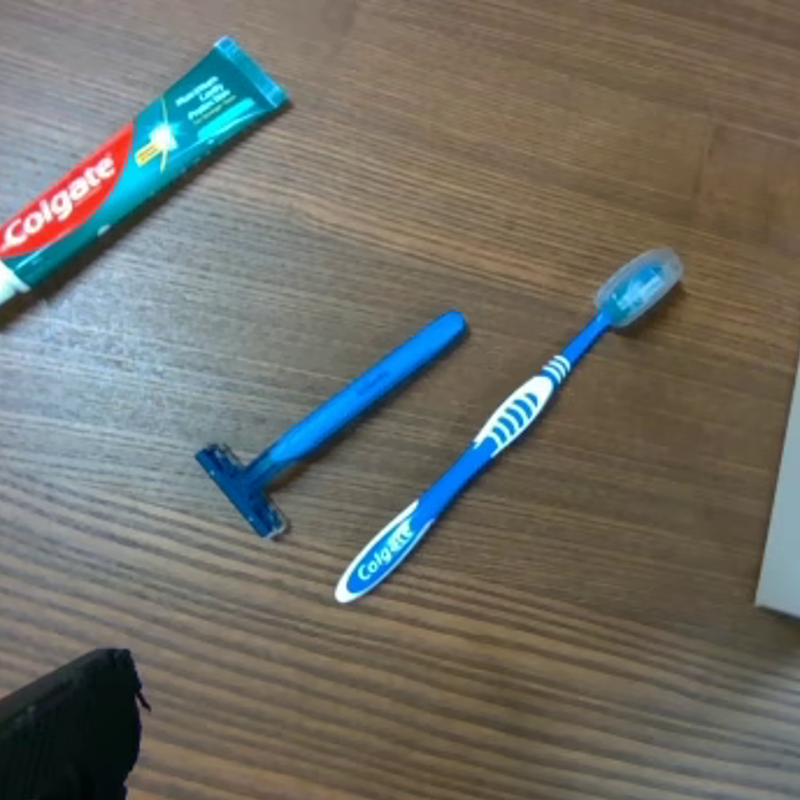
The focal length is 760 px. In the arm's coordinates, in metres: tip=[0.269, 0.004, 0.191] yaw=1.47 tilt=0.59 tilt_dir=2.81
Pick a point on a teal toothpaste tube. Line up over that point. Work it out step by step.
Teal toothpaste tube: at (222, 96)
Where the gripper would land: (423, 568)
Offset right in the picture ≈ -0.083 m
Offset up in the picture ≈ 0.182 m
Picture right, in the arm's axes = (cos(yaw), sin(yaw)) = (cos(1.47), sin(1.47)) = (0.101, 0.995)
Picture up, in the arm's axes = (-sin(yaw), cos(yaw)) = (-0.995, 0.101)
Move = offset right × picture right + offset up × picture up = -0.083 × (0.101, 0.995) + 0.182 × (-0.995, 0.101) = (-0.189, -0.064) m
New position = tip + move = (0.269, 0.004) + (-0.189, -0.064) = (0.080, -0.060) m
Distance to move = √((-0.189)² + (-0.064)²) = 0.200 m
Lined up before the move (within 0.02 m)? 0.200 ≥ 0.02, so no
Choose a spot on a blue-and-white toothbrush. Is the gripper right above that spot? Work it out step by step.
Blue-and-white toothbrush: at (647, 277)
Where the gripper would land: (423, 568)
Offset right in the picture ≈ 0.085 m
Offset up in the picture ≈ 0.115 m
Picture right, in the arm's axes = (cos(yaw), sin(yaw)) = (cos(1.47), sin(1.47)) = (0.101, 0.995)
Picture up, in the arm's axes = (-sin(yaw), cos(yaw)) = (-0.995, 0.101)
Move = offset right × picture right + offset up × picture up = 0.085 × (0.101, 0.995) + 0.115 × (-0.995, 0.101) = (-0.106, 0.096) m
New position = tip + move = (0.269, 0.004) + (-0.106, 0.096) = (0.163, 0.100) m
Distance to move = √((-0.106)² + 0.096²) = 0.143 m
Lined up (within 0.02 m)? 0.143 ≥ 0.02, so no
